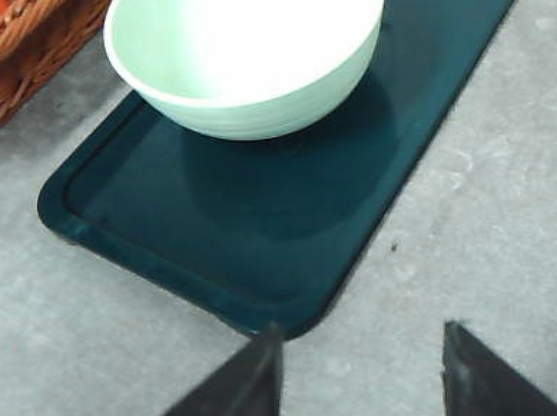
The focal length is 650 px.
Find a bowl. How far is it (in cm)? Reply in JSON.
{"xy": [241, 30], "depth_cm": 35.7}
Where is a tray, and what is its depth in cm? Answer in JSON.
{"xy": [251, 228], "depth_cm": 30.6}
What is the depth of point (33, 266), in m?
0.311
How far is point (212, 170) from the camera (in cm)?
32.8
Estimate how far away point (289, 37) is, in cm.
35.6
